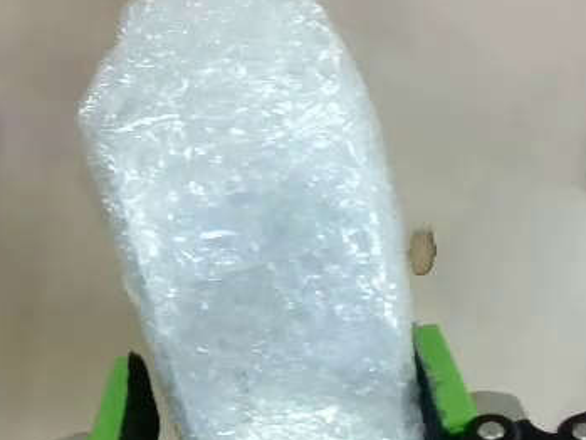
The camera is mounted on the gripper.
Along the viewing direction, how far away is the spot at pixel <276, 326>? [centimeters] 11.7 cm.
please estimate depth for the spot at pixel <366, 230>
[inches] 4.5 in.
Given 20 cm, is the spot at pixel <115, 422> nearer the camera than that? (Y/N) Y.
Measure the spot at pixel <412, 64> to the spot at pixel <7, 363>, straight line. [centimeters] 17.0 cm.
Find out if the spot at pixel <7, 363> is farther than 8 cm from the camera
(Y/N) Y.
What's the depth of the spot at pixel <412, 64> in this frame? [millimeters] 184 mm.
